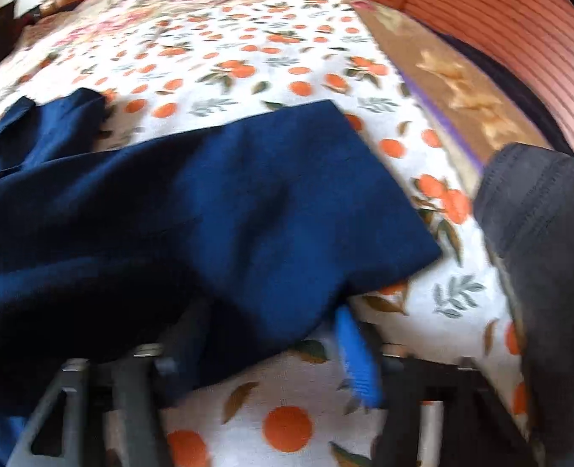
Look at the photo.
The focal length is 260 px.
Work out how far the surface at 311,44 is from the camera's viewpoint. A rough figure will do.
Around 22 centimeters

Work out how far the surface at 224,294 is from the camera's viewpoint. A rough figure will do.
Around 11 centimeters

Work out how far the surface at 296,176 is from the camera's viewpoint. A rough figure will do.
Around 13 centimeters

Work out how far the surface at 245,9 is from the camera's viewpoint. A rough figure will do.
Around 30 centimeters

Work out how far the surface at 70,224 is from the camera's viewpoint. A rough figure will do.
Around 10 centimeters

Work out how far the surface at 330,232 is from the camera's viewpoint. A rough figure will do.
Around 12 centimeters

